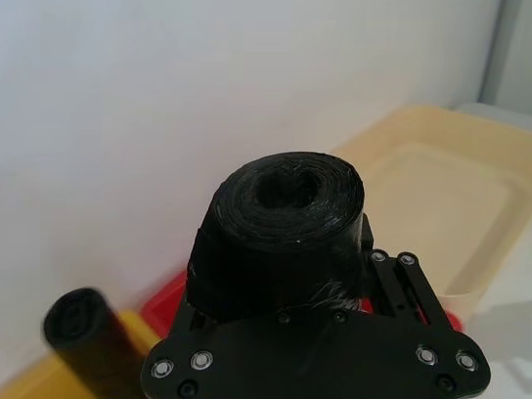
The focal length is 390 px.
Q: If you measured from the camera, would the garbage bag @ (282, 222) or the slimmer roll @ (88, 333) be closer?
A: garbage bag
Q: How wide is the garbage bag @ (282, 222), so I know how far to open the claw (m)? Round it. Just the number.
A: 0.05
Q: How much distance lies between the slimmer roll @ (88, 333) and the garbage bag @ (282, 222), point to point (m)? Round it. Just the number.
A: 0.18
